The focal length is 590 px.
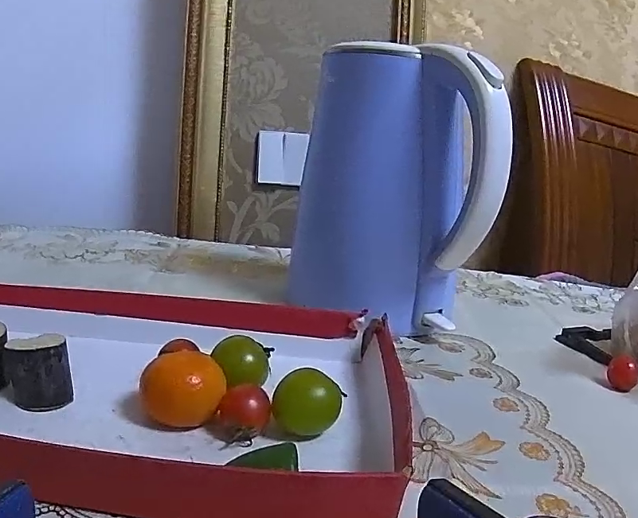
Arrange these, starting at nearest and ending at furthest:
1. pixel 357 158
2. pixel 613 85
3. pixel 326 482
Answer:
pixel 326 482
pixel 357 158
pixel 613 85

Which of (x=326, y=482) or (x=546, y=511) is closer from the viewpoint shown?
(x=326, y=482)

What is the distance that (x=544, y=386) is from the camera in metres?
0.396

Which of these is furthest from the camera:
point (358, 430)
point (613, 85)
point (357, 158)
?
point (613, 85)

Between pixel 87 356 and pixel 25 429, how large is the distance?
9.5cm

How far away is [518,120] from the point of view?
1.112m

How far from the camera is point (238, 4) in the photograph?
927 millimetres

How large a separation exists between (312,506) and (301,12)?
90.5 cm

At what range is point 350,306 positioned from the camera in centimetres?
46.5

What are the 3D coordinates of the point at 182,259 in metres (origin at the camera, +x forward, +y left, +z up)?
(0.629, 0.146, 0.000)

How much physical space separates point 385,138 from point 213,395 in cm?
24.8

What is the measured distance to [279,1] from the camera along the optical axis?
94.2 cm

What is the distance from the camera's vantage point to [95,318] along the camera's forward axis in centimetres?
38.0

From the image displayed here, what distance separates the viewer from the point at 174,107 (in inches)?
40.04

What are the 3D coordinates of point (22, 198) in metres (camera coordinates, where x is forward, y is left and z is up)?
(0.981, 0.528, 0.123)

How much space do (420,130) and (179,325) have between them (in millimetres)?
229

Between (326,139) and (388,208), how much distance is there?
75 millimetres

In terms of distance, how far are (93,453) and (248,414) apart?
0.307 feet

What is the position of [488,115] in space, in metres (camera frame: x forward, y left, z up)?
(0.395, -0.119, 0.101)

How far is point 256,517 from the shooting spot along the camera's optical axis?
0.210 meters

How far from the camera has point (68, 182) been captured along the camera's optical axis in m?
0.997

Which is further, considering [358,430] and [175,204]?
[175,204]

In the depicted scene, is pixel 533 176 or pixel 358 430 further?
pixel 533 176
